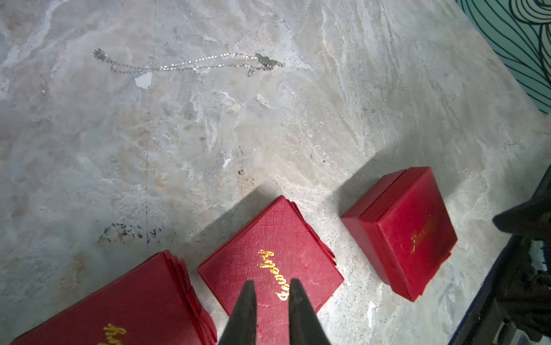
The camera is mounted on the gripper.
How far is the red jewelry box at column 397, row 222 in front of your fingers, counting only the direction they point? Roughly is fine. Approx. 7cm.
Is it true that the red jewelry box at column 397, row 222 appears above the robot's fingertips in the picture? Yes.
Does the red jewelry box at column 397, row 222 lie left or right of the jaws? Right, judging by the image.
